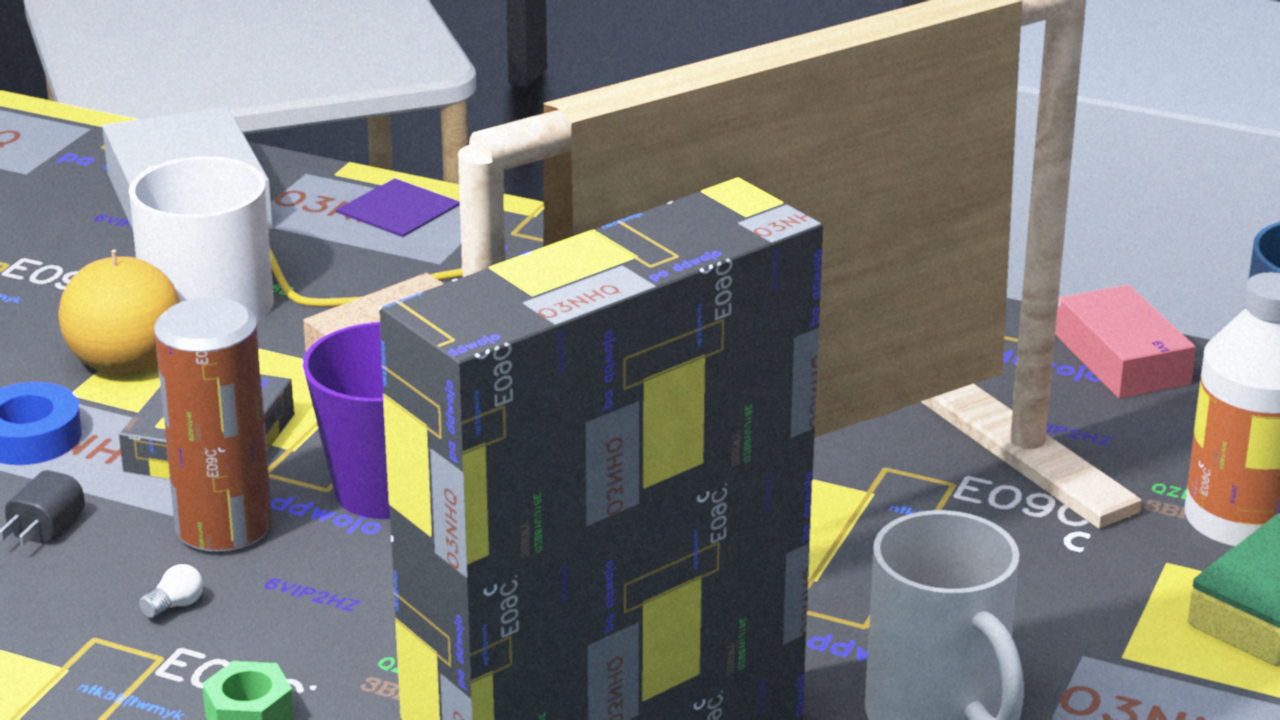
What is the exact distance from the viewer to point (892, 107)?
134.6cm

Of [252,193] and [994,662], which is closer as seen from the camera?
[994,662]

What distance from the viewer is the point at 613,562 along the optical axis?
1.18m

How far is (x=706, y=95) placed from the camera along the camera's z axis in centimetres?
127.7

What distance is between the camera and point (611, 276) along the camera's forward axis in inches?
44.45

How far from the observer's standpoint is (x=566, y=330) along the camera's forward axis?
109.8cm

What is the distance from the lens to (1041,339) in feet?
4.89

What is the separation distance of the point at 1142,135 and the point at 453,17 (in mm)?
1695

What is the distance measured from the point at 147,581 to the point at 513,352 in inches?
16.82

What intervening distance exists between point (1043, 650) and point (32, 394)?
60.4cm

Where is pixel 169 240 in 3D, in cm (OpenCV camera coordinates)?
(-28.5, -7.2, 162.9)

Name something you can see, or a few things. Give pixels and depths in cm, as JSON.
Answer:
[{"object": "mug", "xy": [209, 240], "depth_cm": 162.9}]

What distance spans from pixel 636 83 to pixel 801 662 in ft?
0.94

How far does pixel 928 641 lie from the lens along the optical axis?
4.201 ft

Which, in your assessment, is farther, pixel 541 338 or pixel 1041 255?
pixel 1041 255

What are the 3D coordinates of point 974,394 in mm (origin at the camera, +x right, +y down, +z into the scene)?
(197, 20, 1580)

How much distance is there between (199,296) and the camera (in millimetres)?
1647

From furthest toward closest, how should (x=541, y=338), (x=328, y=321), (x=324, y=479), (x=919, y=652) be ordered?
(x=328, y=321) > (x=324, y=479) > (x=919, y=652) > (x=541, y=338)
